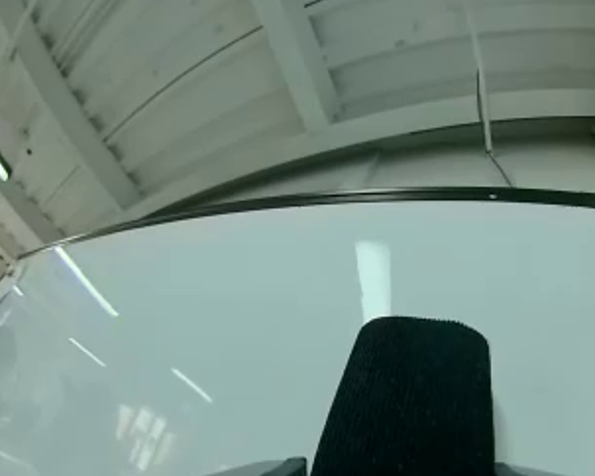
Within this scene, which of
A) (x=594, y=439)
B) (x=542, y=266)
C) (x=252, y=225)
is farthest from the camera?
(x=252, y=225)

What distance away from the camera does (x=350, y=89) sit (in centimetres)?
136.0

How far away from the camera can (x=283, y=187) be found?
151.5cm

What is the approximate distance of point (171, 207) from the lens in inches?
84.04

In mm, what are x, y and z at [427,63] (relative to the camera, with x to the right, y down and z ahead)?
(494, -767, 1150)

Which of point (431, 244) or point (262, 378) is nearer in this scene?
point (262, 378)

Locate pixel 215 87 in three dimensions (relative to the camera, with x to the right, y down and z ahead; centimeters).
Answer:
(-46.2, -80.4, 163.5)

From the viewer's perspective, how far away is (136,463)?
0.437 ft

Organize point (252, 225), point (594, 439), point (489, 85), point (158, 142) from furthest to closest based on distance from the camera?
point (158, 142)
point (489, 85)
point (252, 225)
point (594, 439)

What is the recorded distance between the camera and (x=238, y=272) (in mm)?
218

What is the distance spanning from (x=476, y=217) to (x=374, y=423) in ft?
0.570

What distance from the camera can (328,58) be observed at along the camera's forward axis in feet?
4.331

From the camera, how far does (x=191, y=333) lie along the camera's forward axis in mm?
182

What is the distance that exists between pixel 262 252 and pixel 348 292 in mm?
95

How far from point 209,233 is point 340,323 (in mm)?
199

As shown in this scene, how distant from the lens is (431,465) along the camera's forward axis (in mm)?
64

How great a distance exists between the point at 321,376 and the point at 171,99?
2026mm

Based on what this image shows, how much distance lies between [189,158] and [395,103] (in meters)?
1.309

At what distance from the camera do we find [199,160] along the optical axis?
1969mm

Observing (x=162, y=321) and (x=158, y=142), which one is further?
(x=158, y=142)

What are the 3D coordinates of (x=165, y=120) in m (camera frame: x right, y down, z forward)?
(-0.828, -0.732, 1.899)

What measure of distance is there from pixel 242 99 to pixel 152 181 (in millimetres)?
1051

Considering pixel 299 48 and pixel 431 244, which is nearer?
pixel 431 244
